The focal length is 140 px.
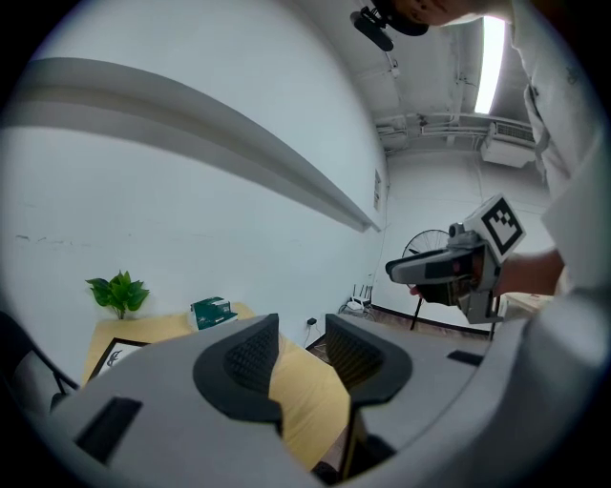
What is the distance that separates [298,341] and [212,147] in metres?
1.45

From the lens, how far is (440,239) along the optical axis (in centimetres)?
136.6

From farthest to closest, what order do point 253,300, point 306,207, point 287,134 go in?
point 306,207, point 253,300, point 287,134

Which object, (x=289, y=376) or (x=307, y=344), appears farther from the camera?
(x=307, y=344)

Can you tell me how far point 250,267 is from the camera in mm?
701

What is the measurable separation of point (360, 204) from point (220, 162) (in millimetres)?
1299

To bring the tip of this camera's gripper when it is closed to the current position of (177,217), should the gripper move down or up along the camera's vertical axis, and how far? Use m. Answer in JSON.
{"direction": "up", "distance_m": 0.151}

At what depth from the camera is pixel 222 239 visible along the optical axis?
1.887 feet

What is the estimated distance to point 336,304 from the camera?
165.1cm

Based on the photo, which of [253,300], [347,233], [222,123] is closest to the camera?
[222,123]

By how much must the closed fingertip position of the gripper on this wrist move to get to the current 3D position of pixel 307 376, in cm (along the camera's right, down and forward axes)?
(-0.3, 31.8, 20.8)

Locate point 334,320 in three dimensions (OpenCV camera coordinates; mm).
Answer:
(21, 57, 99)

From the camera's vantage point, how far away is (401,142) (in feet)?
7.23

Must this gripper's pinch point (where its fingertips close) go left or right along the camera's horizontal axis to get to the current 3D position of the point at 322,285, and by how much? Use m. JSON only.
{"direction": "right", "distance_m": 0.141}

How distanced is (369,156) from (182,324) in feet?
7.62

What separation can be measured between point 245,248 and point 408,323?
111.65 inches

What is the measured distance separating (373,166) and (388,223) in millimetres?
1290

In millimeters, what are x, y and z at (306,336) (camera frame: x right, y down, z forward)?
(8, 873, 1219)

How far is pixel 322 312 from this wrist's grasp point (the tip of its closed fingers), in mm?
1428

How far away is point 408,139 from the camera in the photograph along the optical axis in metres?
2.06

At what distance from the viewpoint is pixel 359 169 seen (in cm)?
134.2

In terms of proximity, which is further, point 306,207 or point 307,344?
point 307,344

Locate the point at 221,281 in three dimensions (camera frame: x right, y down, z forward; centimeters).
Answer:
(-38.2, 16.8, 58.3)

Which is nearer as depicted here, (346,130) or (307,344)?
(346,130)

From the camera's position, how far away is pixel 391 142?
7.567 ft

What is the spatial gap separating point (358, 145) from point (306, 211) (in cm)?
101.6

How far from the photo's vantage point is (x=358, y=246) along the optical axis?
6.574 feet
